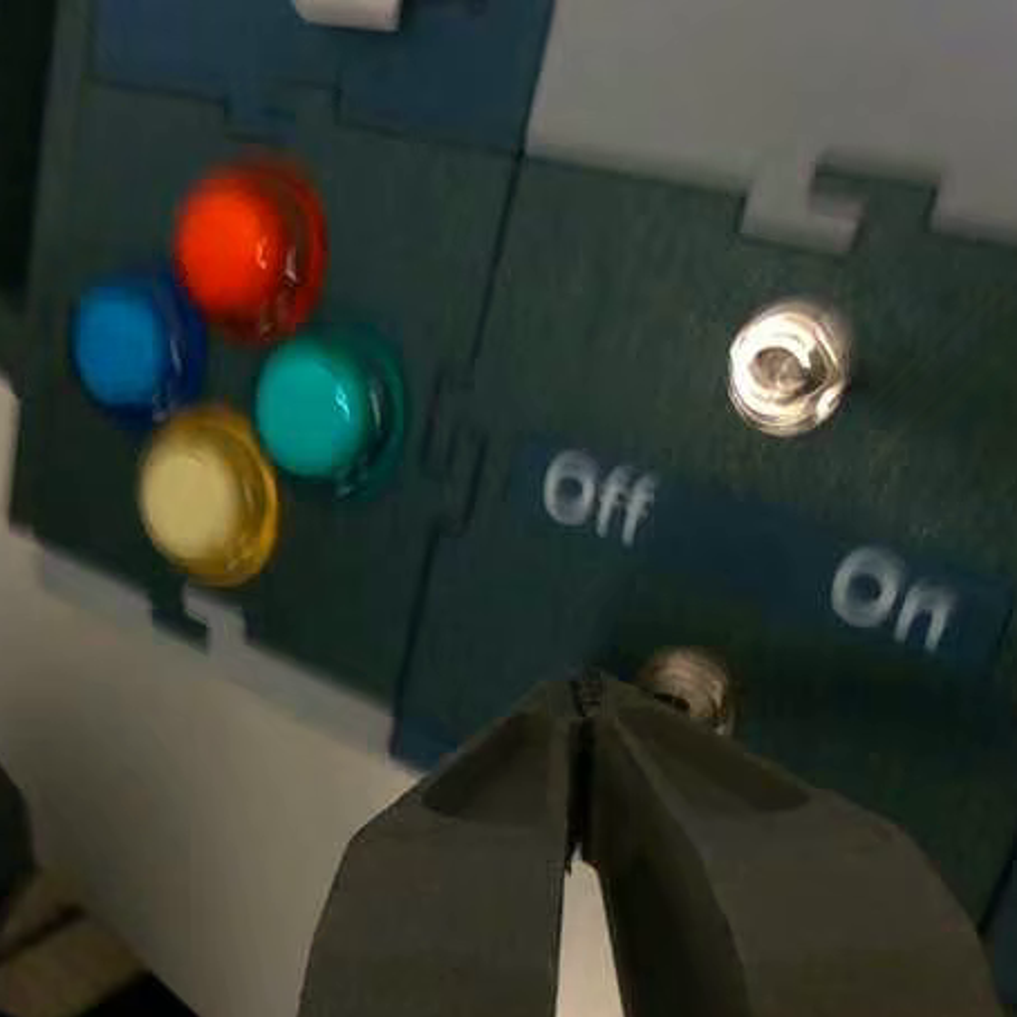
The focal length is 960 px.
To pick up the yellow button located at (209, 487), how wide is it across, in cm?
I'd say 2.6cm.

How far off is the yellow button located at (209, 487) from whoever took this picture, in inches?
6.9in, roughly.

